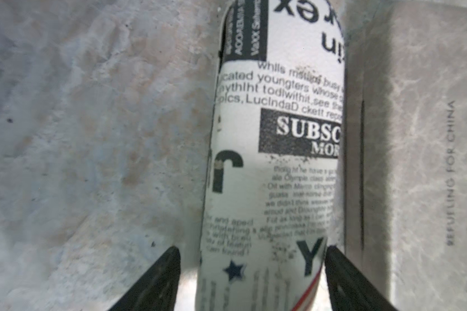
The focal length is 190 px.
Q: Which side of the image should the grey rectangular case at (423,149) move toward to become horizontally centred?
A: Left
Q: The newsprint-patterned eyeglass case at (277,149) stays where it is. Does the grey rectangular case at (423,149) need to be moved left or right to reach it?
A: Left
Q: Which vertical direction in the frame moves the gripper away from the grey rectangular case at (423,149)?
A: Down
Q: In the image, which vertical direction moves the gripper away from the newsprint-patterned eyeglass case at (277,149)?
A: Down
